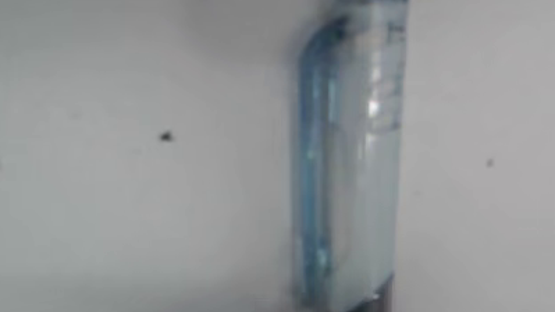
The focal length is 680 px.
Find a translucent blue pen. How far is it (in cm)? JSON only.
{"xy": [354, 60], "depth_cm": 10.0}
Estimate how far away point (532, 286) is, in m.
0.118
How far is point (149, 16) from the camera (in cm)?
10.1
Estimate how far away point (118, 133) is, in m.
0.105
